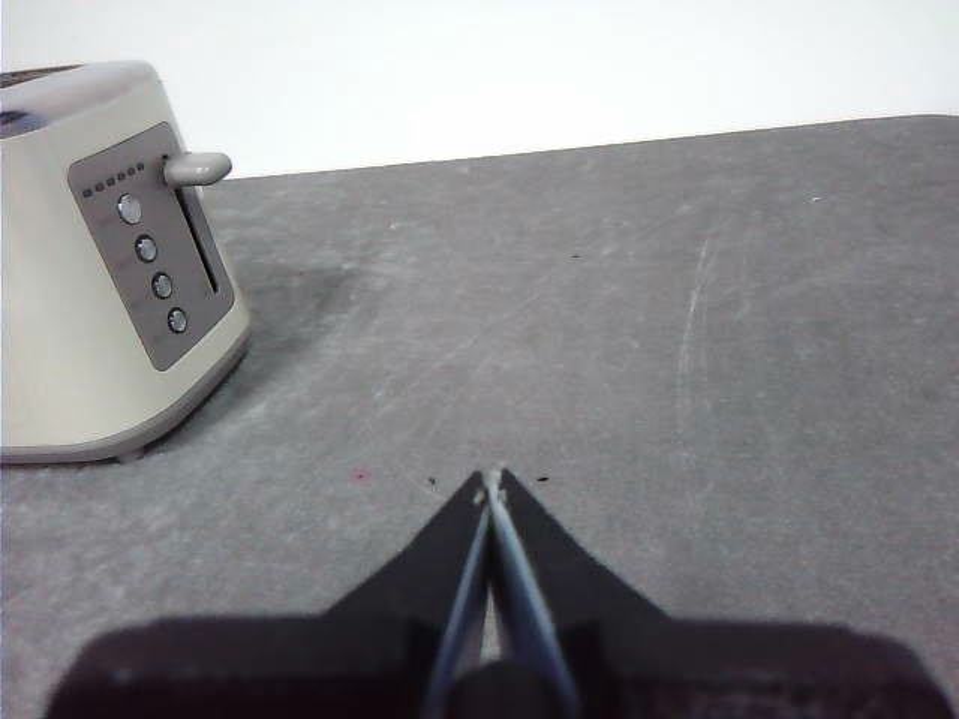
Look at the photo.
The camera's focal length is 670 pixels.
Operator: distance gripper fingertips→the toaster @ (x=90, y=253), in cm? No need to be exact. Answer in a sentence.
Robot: The gap from the gripper tips to the toaster @ (x=90, y=253) is around 28 cm.
